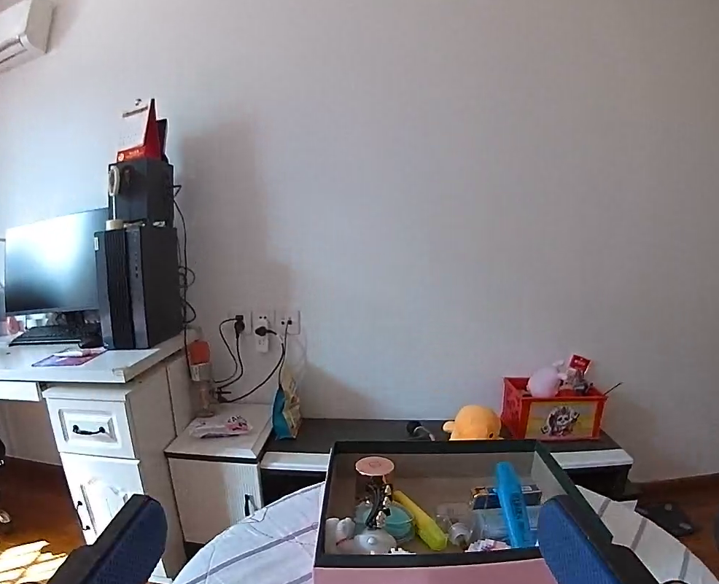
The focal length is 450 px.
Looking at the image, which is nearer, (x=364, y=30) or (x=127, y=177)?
(x=127, y=177)

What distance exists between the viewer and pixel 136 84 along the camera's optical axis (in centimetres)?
152.4

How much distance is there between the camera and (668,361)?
155.9 cm

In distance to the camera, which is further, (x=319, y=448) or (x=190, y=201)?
(x=190, y=201)

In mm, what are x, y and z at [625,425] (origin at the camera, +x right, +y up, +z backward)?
(1123, -512, -1585)

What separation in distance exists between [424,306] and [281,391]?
0.570m

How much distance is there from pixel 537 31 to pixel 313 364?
62.52 inches

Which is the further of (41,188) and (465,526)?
(41,188)

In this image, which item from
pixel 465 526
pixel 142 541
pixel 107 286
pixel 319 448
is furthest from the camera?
pixel 319 448

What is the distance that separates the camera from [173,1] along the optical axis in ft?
4.898

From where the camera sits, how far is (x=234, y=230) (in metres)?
1.554

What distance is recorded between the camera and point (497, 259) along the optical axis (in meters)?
1.548

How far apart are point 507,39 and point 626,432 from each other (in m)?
1.657

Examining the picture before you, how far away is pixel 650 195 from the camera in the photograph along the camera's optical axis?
151.4 centimetres

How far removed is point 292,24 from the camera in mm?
1501

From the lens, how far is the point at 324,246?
155.4cm

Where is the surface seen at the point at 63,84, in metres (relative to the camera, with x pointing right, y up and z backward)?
(-1.280, 0.994, -1.526)

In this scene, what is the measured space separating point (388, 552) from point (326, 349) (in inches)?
48.25

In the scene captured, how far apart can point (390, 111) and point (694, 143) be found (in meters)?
1.337

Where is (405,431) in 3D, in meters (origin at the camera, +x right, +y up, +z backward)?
(0.160, -0.472, -1.469)

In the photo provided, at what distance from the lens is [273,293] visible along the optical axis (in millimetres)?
1568

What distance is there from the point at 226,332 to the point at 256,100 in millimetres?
863

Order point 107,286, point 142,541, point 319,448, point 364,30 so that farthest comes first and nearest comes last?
point 364,30 > point 319,448 > point 107,286 > point 142,541
